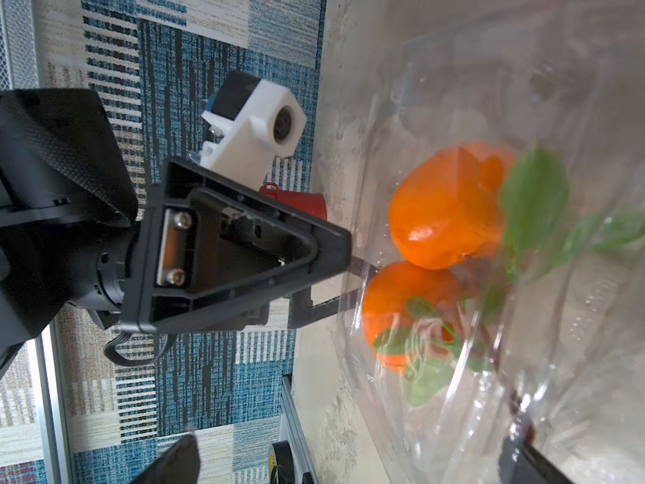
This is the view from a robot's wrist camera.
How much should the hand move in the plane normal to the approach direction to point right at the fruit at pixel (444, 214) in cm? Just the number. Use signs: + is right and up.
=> 4.5, 4.5
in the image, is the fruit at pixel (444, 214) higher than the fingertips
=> yes
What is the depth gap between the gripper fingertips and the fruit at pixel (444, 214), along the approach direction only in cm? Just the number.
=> 8.4
